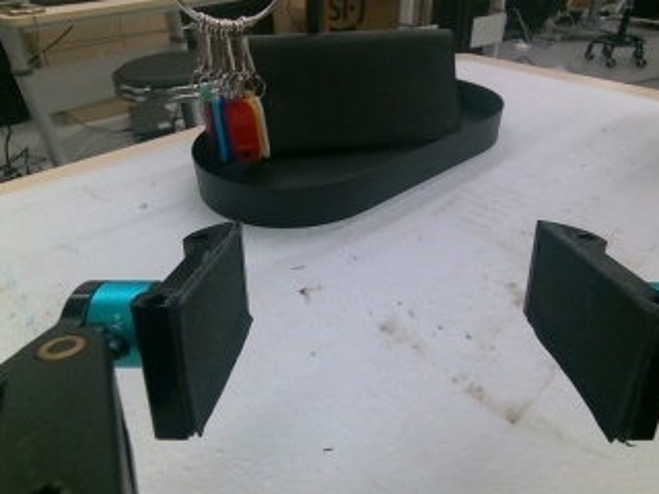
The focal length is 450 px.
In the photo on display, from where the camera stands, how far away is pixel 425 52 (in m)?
0.380

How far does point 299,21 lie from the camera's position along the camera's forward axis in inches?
103.62

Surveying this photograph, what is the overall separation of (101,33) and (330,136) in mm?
1600

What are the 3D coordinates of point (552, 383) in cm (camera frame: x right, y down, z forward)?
(9.7, 6.0, 18.9)

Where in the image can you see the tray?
(344, 180)

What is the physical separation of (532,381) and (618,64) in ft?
11.688

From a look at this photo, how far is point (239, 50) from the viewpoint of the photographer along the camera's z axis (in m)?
0.317

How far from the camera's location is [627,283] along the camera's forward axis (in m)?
0.074

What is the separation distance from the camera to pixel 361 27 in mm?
2516

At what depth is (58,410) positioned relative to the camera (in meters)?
0.055

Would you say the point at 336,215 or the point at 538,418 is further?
the point at 336,215

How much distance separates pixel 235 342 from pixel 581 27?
439.8cm

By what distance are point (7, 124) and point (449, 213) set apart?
8.657 ft

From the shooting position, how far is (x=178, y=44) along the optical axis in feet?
5.765

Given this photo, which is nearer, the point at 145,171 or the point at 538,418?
the point at 538,418

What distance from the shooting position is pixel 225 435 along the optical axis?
0.178 meters

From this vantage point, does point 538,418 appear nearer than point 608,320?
No

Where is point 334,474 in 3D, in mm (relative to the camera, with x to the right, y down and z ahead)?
(2, 83, 163)
